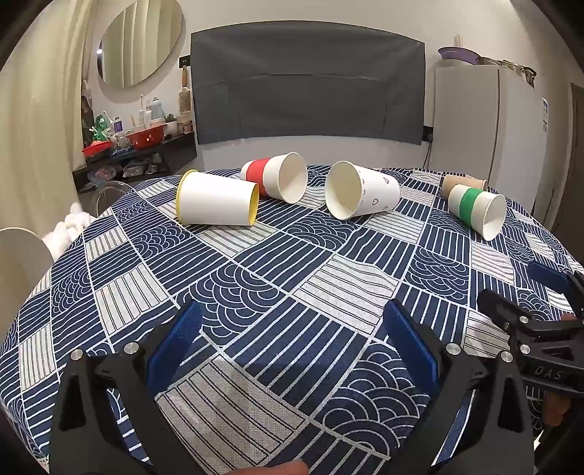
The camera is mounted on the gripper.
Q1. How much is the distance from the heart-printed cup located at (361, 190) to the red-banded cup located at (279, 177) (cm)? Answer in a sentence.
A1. The segment joining the heart-printed cup located at (361, 190) and the red-banded cup located at (279, 177) has a length of 12 cm.

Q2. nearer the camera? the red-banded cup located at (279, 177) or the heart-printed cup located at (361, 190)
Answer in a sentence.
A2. Looking at the red-banded cup located at (279, 177) and the heart-printed cup located at (361, 190), what sits nearer the lens is the heart-printed cup.

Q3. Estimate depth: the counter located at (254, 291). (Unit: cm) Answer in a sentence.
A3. The z-distance from the camera to the counter located at (254, 291) is 19 cm.

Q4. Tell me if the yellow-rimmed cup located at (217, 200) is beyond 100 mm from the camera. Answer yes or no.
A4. yes

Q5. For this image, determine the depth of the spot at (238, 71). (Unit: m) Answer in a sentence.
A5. The distance from the camera to the spot at (238, 71) is 0.80 m.

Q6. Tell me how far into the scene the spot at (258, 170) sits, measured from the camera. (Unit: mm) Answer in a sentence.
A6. The spot at (258, 170) appears at a camera distance of 323 mm.

